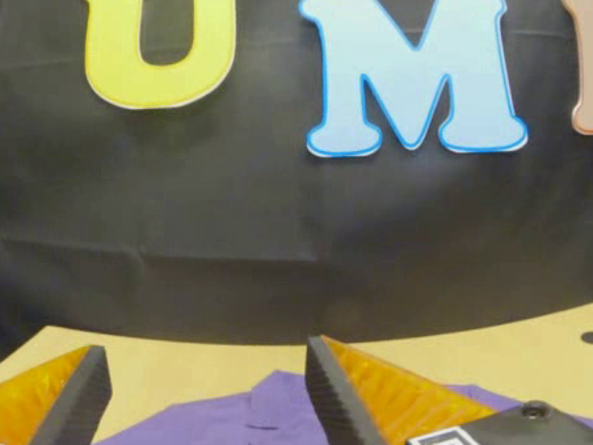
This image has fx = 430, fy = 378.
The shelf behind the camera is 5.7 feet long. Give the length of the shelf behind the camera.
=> 5.7 feet
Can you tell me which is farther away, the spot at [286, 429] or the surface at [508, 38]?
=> surface at [508, 38]
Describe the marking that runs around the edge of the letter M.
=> a darker blue outline
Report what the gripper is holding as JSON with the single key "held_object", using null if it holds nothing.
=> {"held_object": null}
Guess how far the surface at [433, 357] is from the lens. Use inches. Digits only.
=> 27.4
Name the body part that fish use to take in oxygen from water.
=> Most fish use their gills to take in oxygen from water.
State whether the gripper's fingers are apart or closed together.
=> apart
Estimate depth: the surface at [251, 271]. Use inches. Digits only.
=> 29.8
